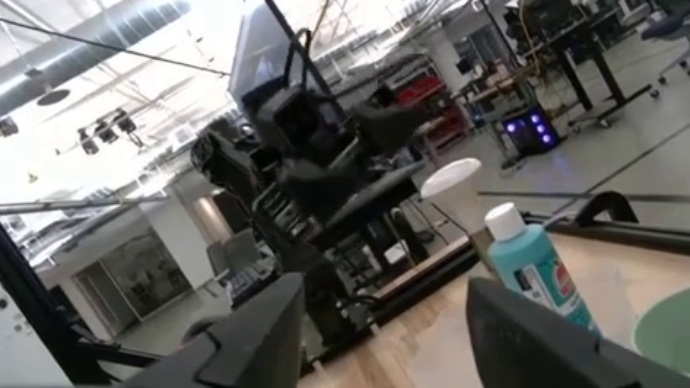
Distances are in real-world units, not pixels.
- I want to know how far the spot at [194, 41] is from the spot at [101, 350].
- Approx. 4.24 m
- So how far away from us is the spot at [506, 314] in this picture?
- Approx. 0.08 m
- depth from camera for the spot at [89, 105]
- Approx. 4.50 m
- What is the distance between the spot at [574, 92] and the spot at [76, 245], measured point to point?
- Approx. 5.19 m
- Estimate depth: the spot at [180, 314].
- Approx. 4.51 m
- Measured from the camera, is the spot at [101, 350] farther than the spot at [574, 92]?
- Nope
